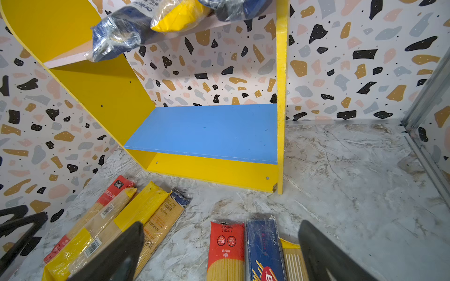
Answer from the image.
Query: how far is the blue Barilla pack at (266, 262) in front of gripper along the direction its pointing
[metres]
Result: 0.113m.
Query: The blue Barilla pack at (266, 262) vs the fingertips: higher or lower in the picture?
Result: Lower.
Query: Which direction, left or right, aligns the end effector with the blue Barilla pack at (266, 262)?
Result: Right.
